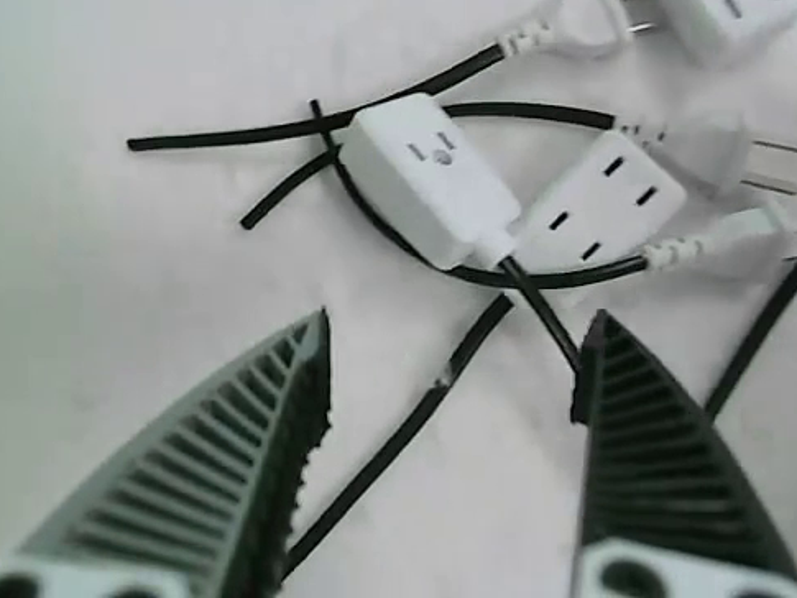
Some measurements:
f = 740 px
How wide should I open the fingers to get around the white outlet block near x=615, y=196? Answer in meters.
approximately 0.028m
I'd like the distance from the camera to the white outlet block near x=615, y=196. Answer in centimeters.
approximately 21.3cm
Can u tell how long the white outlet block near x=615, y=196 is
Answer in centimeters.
approximately 4.6cm
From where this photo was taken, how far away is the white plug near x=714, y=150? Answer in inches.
approximately 8.9in
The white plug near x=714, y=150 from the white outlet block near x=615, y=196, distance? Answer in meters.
approximately 0.039m
